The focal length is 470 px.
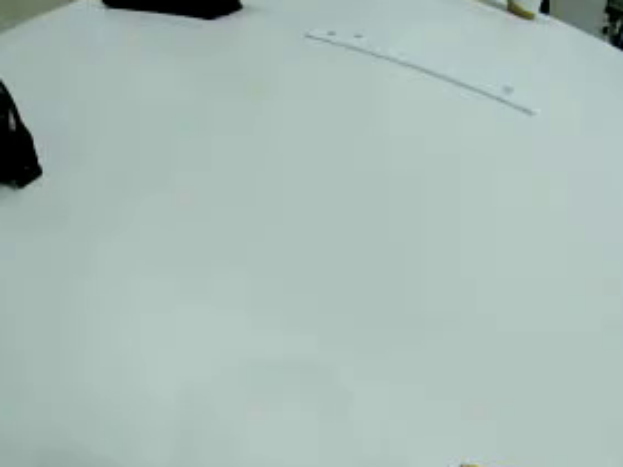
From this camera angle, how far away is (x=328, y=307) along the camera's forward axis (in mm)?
261

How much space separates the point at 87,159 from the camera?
1.090 feet

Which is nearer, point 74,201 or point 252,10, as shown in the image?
point 74,201

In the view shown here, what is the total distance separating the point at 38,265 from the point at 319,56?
0.362 m

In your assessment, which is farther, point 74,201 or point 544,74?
point 544,74

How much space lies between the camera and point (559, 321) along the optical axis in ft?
0.900

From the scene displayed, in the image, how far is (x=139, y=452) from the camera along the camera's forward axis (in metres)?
0.189

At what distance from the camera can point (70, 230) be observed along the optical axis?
0.279 metres

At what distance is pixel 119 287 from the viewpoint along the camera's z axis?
25.3 centimetres

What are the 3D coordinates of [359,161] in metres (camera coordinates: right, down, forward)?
(0.038, -0.055, 0.360)

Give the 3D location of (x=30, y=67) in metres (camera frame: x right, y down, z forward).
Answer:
(-0.309, -0.195, 0.443)

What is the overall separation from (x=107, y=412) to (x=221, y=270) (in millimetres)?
106

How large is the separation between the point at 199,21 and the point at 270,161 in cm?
30.6

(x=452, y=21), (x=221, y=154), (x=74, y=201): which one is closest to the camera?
(x=74, y=201)

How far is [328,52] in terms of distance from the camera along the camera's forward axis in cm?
49.8

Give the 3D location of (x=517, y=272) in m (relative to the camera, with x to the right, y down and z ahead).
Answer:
(0.142, 0.025, 0.300)

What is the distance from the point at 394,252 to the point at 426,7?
533 millimetres

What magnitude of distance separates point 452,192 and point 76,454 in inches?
11.86

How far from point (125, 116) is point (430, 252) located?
273 mm

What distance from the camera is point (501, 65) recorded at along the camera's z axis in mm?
542

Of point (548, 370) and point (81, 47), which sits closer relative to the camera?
point (548, 370)

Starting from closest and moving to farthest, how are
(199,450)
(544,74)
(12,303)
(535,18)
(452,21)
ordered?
(199,450) < (12,303) < (544,74) < (452,21) < (535,18)

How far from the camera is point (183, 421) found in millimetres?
204
